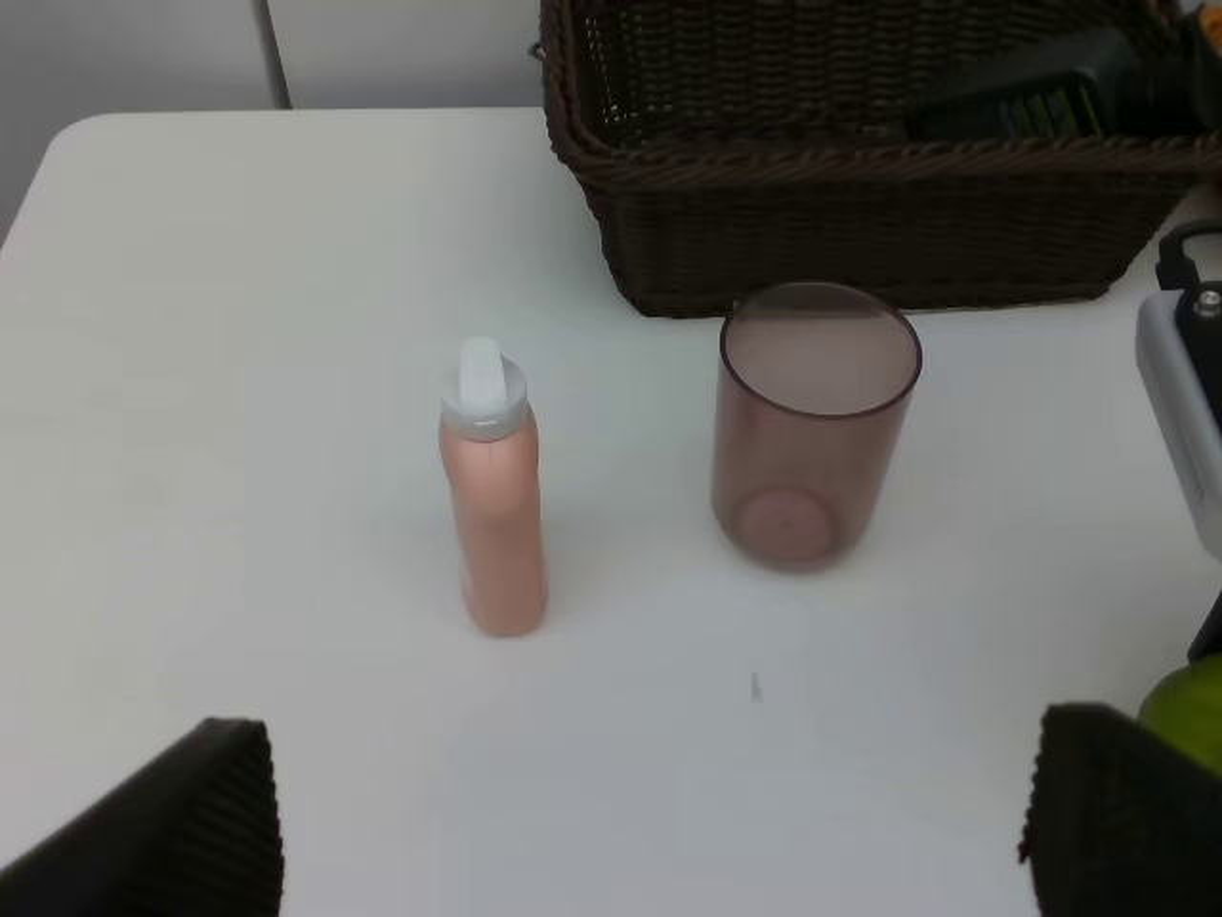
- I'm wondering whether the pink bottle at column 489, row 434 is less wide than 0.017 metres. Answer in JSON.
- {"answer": false}
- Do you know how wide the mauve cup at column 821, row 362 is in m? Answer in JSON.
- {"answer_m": 0.065}
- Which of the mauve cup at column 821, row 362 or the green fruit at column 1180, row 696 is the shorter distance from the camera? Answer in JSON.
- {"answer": "green fruit"}
